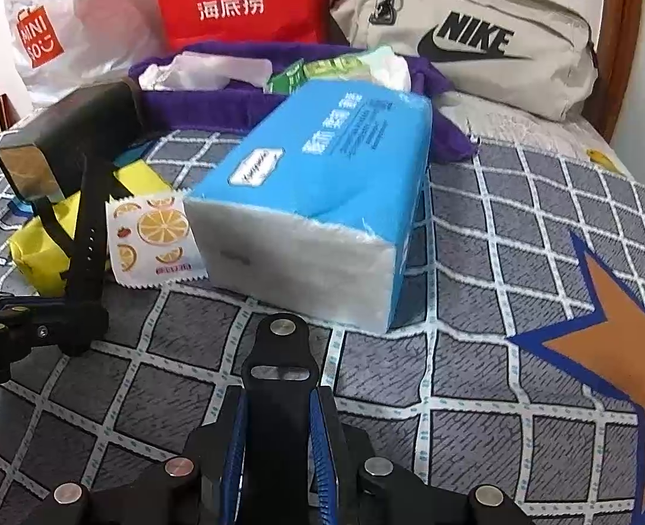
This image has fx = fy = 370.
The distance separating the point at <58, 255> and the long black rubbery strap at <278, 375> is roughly 0.141m.
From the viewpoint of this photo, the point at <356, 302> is 0.148m away.
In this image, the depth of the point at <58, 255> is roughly 0.162m.
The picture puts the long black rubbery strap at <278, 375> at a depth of 0.126m.
